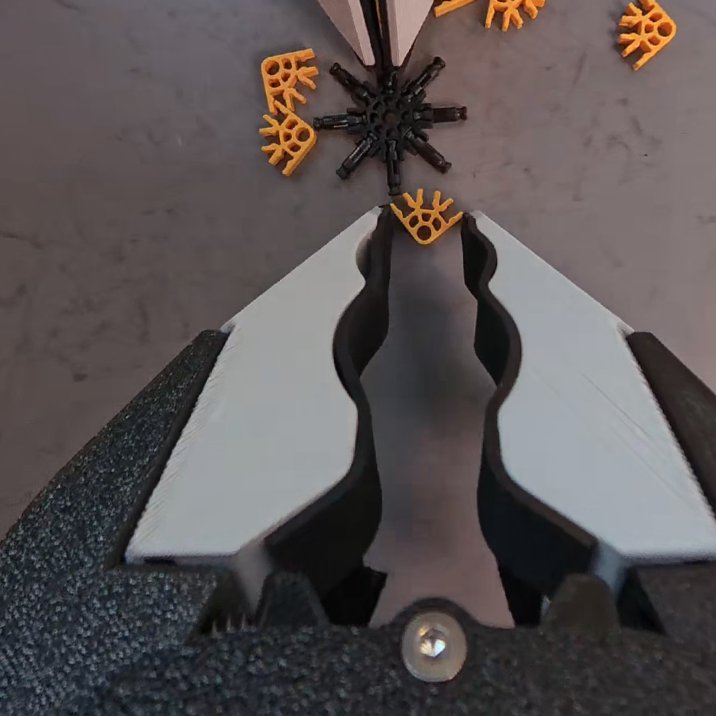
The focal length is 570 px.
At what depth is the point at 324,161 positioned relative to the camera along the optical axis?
0.15 m

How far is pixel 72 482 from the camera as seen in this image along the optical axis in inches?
3.12

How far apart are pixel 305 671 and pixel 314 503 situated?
20 mm

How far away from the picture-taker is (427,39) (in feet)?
0.47

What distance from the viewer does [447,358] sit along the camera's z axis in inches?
6.10

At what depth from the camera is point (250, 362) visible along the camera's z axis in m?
0.09

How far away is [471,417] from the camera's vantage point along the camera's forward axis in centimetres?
15.6

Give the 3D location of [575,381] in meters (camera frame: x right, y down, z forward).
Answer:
(0.034, 0.003, 0.084)

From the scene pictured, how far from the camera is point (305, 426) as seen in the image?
0.08 metres

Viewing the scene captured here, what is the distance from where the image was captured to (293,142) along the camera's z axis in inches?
5.90

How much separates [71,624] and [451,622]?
0.04 meters

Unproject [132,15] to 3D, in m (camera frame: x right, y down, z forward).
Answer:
(-0.061, -0.094, 0.155)

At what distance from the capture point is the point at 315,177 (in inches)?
6.04

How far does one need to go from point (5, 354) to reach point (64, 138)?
0.06m

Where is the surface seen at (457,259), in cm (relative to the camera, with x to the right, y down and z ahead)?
(2.8, -2.7, 15.1)
